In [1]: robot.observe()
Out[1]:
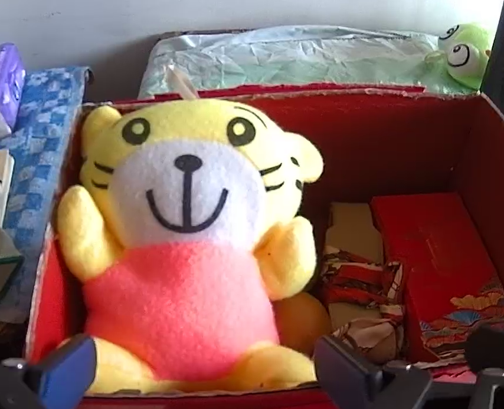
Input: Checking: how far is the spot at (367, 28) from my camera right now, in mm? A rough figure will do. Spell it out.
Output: six hundred sixty-one millimetres
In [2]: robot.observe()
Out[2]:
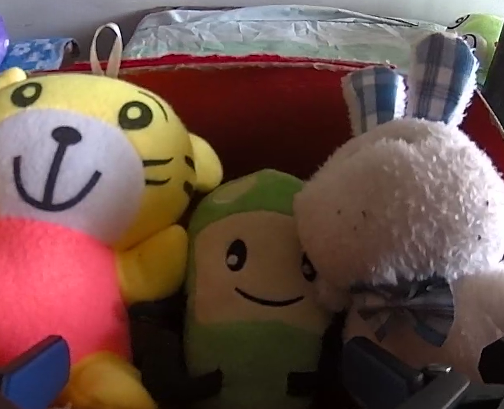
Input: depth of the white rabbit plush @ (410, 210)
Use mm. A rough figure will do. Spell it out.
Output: one hundred thirty-four millimetres
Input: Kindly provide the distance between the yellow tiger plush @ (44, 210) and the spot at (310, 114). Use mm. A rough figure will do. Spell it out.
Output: one hundred sixty-three millimetres
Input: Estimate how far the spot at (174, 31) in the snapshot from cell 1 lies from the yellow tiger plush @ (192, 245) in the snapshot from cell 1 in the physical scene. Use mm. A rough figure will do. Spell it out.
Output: five hundred thirty-eight millimetres
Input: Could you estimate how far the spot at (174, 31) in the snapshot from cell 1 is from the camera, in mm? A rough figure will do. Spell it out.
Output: six hundred forty-four millimetres
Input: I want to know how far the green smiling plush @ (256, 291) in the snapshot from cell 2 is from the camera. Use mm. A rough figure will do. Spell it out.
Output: one hundred seventy-eight millimetres
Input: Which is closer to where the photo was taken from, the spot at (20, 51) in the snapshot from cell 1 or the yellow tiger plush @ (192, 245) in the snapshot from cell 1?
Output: the yellow tiger plush @ (192, 245) in the snapshot from cell 1
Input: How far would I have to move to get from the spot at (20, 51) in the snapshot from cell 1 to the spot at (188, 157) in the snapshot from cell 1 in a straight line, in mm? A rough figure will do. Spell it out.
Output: five hundred ninety-four millimetres
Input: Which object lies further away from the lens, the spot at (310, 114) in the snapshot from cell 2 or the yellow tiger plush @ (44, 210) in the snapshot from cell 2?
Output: the spot at (310, 114) in the snapshot from cell 2
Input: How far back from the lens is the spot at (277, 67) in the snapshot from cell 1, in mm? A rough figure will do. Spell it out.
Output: five hundred fifty-two millimetres
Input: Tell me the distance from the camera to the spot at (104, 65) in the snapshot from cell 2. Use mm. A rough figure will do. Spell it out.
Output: two hundred twenty-nine millimetres
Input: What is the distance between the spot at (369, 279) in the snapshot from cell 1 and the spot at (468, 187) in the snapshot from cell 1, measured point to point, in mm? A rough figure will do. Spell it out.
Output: one hundred twenty millimetres
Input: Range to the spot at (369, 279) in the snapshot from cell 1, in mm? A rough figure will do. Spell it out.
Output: two hundred ninety-three millimetres
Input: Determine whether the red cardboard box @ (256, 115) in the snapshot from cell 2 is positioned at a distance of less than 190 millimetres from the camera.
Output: no
